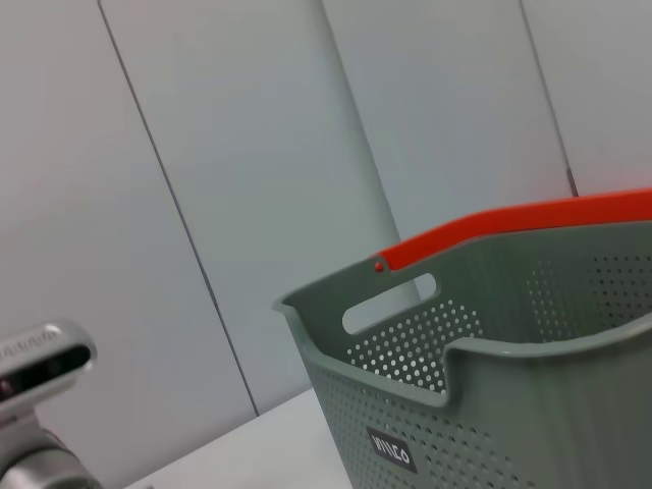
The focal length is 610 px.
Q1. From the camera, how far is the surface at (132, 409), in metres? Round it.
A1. 0.82 metres

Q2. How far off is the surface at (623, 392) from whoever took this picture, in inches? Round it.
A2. 10 inches

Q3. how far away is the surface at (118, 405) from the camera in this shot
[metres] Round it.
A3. 0.81 metres

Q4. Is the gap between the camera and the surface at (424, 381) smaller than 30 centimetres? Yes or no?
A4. No

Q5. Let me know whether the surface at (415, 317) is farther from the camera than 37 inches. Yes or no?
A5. No

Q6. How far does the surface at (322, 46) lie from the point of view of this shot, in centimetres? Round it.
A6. 91 centimetres

